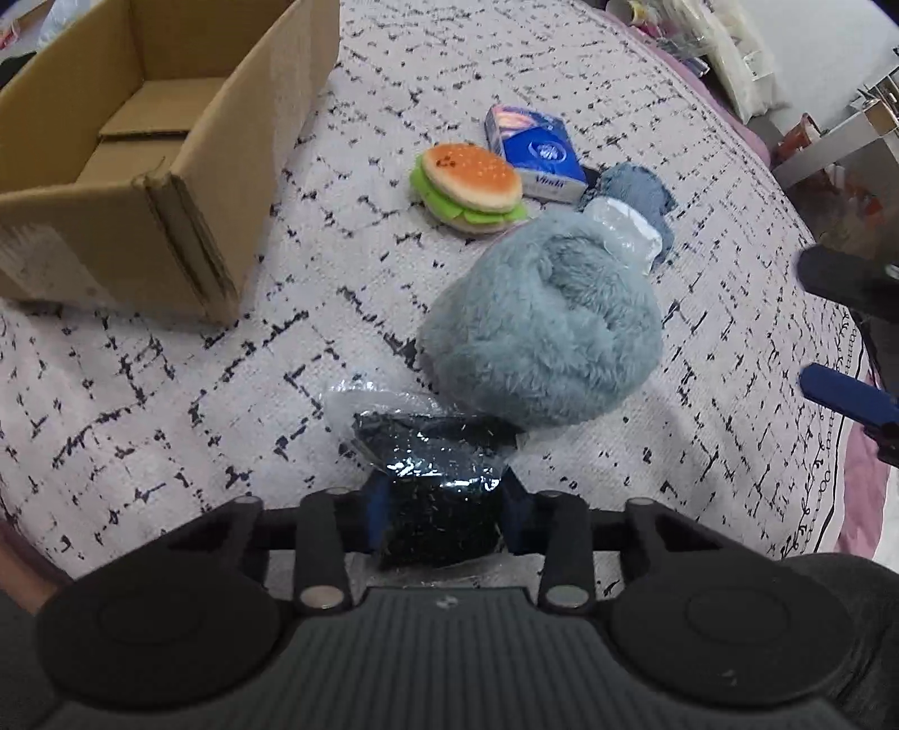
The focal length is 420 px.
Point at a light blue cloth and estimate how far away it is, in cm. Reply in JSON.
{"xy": [550, 331], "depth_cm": 12.7}
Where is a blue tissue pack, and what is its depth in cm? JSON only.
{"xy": [532, 140], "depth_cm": 21.4}
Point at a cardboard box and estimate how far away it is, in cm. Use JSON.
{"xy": [148, 132], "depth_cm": 17.5}
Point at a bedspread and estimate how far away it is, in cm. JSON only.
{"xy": [135, 424], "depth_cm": 14.0}
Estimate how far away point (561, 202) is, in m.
0.229
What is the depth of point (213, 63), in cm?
19.2
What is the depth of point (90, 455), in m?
0.127
